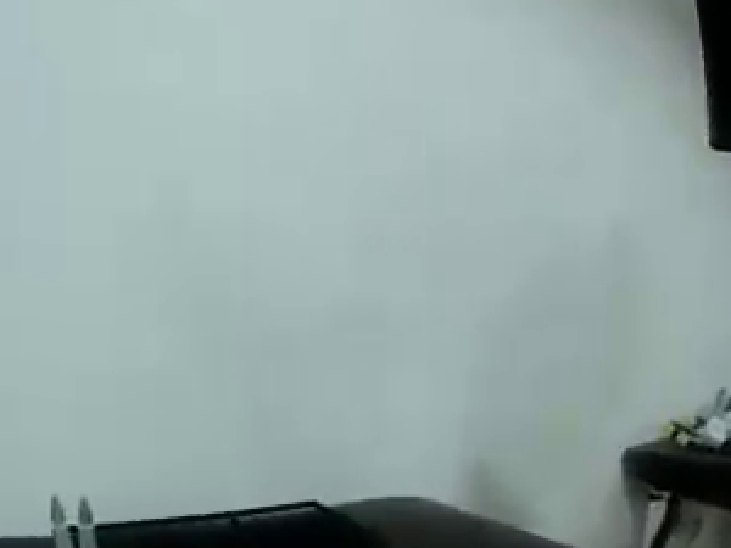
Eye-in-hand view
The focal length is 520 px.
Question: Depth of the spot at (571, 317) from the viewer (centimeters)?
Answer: The distance between the lens and the spot at (571, 317) is 100.0 cm.

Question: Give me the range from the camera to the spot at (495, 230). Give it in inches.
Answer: Seen from the camera, the spot at (495, 230) lies at a depth of 35.7 in.

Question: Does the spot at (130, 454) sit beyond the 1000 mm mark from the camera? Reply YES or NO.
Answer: NO

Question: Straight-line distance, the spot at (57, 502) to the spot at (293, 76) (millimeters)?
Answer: The segment joining the spot at (57, 502) and the spot at (293, 76) has a length of 650 mm.

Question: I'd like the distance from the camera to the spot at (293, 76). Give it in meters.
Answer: Relative to the camera, the spot at (293, 76) sits at a depth of 0.727 m.

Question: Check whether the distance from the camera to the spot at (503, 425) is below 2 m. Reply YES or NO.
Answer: YES

